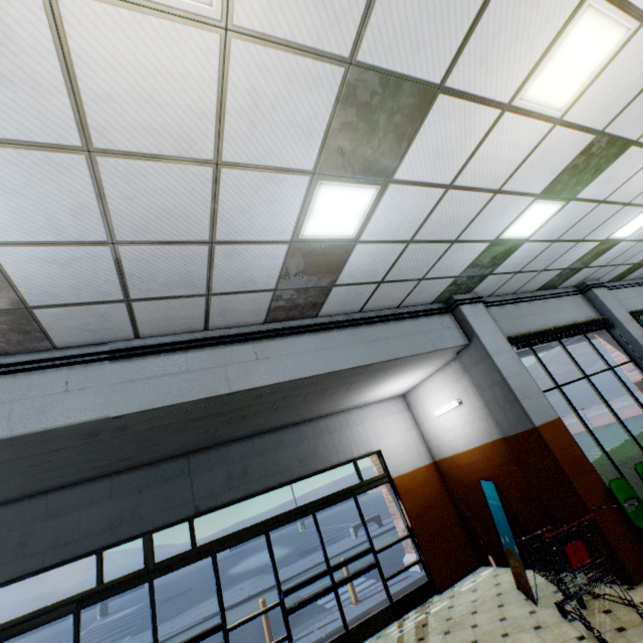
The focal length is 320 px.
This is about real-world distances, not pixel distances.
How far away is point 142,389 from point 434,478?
273 inches

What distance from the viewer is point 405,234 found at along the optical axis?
4.34 meters

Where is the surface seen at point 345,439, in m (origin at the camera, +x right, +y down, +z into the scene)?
(0.56, 2.80, 7.63)

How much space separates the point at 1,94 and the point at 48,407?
310cm

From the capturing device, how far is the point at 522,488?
6.00 m

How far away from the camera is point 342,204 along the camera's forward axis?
3498mm

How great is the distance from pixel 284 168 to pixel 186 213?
0.99 meters

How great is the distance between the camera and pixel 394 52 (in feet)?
7.83

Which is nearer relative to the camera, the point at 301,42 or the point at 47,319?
the point at 301,42

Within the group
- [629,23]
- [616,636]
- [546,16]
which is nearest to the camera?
[546,16]

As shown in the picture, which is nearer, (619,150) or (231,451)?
(619,150)

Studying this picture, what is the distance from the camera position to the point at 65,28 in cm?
175

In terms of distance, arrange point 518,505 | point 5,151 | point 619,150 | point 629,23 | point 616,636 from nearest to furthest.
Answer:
point 5,151
point 629,23
point 616,636
point 619,150
point 518,505

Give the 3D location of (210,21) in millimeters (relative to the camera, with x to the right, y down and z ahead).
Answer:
(-660, -1784, 1912)

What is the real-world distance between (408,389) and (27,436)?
735cm

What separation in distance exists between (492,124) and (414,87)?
1.13 metres

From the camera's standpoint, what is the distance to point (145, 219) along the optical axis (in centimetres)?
287

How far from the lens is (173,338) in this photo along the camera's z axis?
451 centimetres

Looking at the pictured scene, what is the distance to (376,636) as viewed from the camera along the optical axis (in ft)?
19.0

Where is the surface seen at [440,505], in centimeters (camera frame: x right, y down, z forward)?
(277, 429, 749)

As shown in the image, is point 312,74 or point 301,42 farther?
point 312,74

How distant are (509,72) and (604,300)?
27.7 feet

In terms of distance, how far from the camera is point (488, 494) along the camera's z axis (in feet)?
19.6
